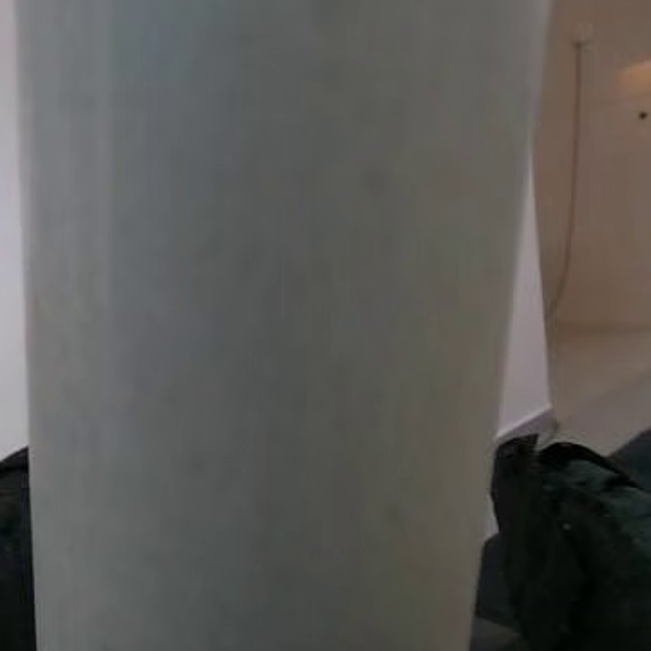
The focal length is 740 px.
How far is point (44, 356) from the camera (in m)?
0.061
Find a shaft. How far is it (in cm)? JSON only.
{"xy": [258, 403], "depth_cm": 5.4}
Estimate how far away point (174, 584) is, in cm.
5.7
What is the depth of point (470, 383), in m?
0.060
